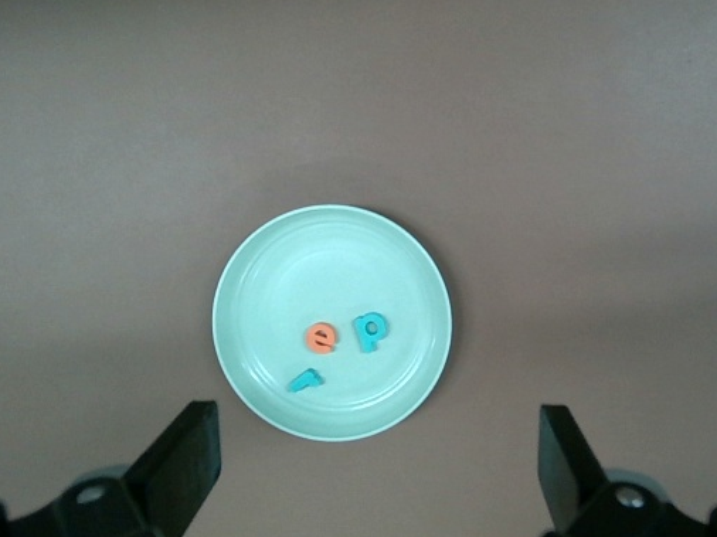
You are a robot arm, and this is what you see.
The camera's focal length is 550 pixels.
[request] Tell me the width of the blue plate in the real world. Answer in centimetres. Leave out the unit.
[reply] 19.9
